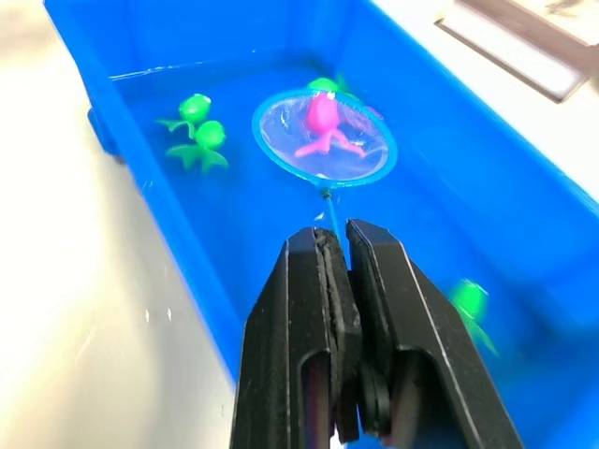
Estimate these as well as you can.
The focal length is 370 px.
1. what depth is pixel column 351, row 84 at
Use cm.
28.1cm
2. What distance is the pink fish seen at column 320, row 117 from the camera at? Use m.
0.208m
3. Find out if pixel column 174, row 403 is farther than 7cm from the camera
Yes
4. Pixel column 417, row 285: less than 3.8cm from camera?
No
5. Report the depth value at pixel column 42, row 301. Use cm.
17.4cm
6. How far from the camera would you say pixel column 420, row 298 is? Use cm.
6.3cm
